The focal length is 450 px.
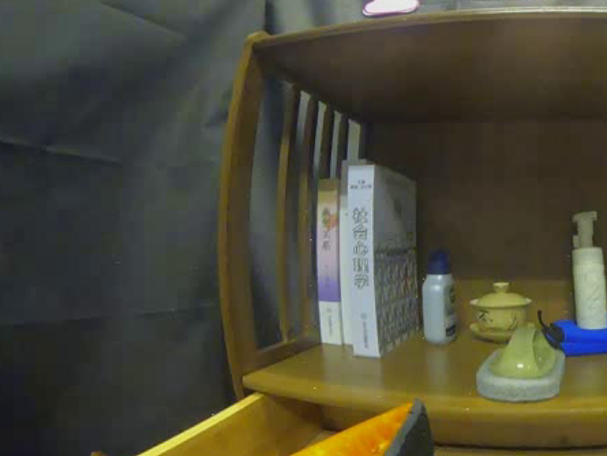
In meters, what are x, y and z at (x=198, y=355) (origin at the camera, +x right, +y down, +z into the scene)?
(-0.277, 0.324, 1.006)

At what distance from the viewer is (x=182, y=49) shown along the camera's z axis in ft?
3.482

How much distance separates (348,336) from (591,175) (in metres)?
0.433

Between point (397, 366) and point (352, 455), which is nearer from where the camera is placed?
point (352, 455)

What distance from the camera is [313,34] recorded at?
41.1 cm

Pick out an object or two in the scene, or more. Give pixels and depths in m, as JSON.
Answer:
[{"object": "taller white book", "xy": [375, 255], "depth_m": 0.494}]

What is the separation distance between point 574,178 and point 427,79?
0.285 m

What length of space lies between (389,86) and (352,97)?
6.3 centimetres

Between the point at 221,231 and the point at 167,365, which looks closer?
the point at 221,231

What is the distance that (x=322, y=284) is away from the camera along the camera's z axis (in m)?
0.569

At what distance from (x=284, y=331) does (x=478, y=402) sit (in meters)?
0.246

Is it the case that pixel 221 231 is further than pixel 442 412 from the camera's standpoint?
Yes

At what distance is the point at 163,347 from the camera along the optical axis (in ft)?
3.129

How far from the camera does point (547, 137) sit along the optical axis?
0.576 m

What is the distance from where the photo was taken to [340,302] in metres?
0.557

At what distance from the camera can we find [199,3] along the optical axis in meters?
1.093

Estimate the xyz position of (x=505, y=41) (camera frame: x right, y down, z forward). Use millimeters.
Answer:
(174, -207, 361)

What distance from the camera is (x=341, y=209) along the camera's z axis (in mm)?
554
